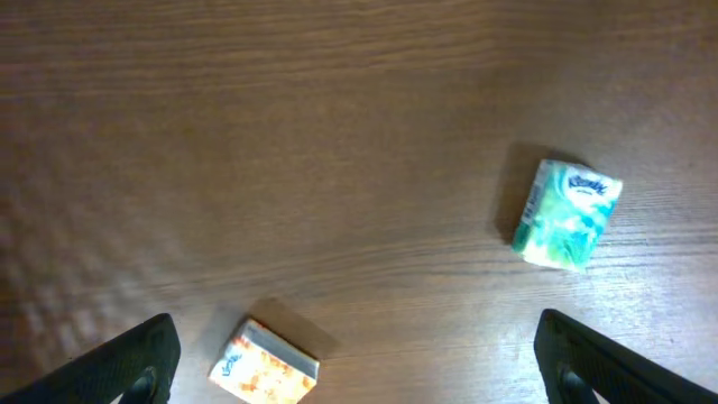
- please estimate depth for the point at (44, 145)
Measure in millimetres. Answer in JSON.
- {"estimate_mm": 262}
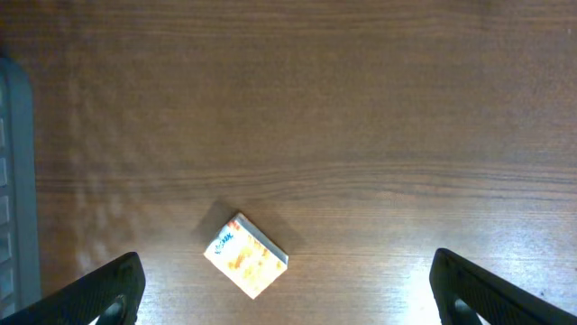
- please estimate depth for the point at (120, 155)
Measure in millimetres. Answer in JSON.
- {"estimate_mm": 315}
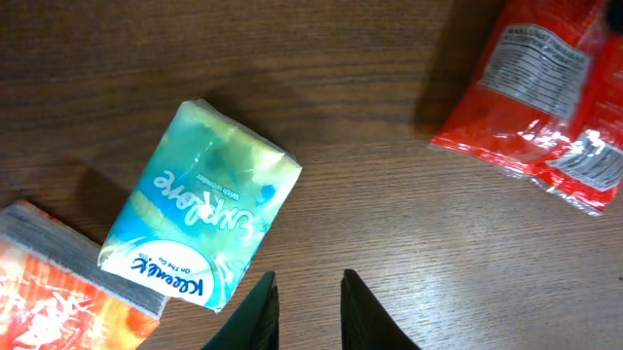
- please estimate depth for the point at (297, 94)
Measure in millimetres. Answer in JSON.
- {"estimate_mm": 147}
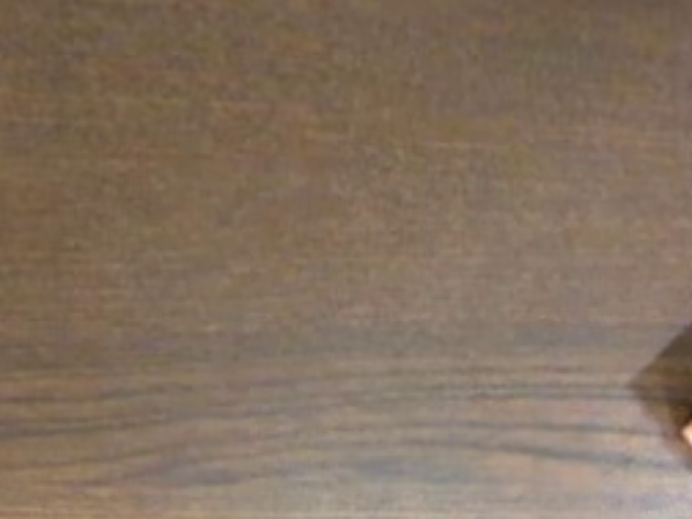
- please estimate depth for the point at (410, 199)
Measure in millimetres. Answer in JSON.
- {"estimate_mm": 289}
